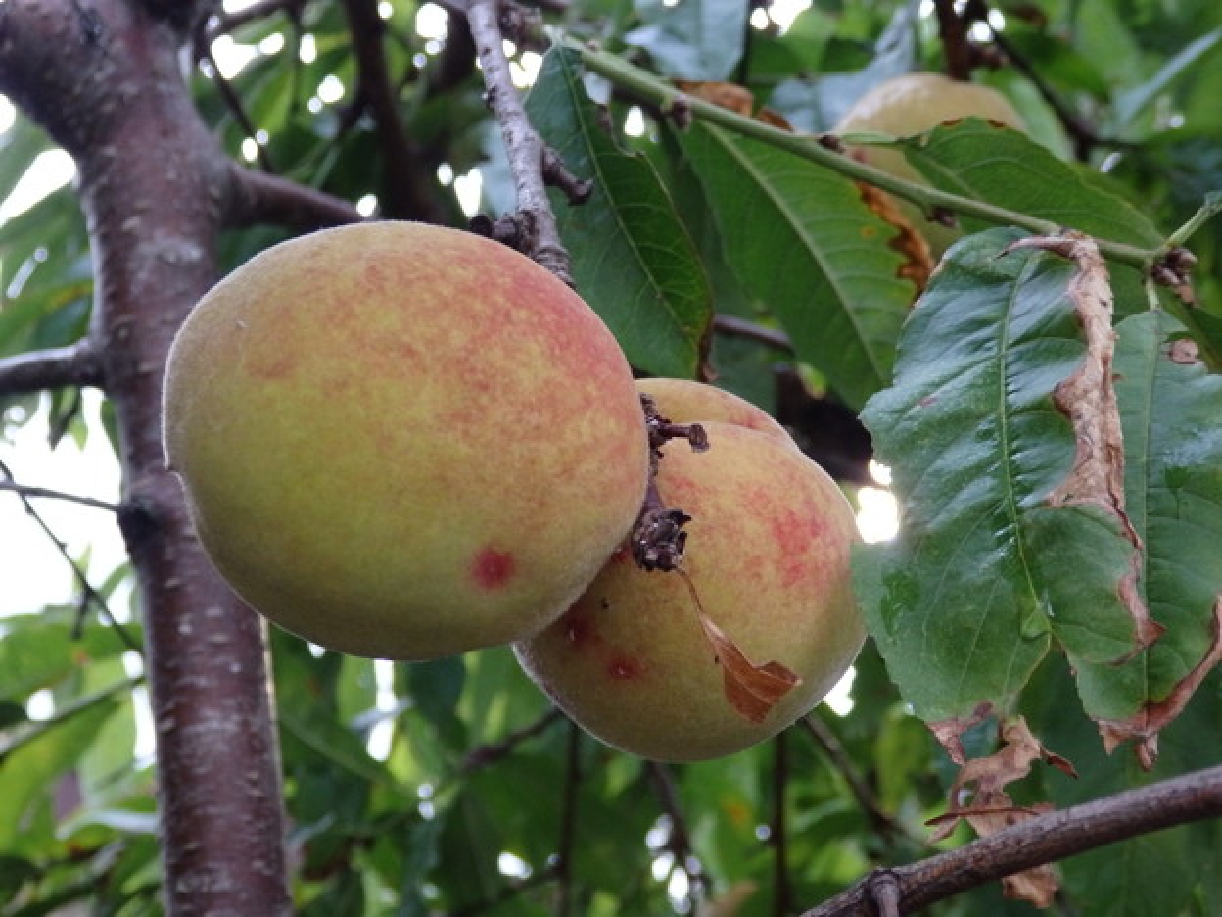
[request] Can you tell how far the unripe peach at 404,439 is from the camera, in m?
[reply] 0.294m
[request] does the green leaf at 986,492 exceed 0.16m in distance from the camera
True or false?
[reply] true
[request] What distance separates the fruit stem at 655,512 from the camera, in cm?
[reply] 31.8cm
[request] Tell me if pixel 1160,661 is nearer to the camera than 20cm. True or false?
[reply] false
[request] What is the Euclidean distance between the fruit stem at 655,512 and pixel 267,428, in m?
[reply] 0.054m
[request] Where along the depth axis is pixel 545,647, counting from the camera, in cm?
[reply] 34.1cm
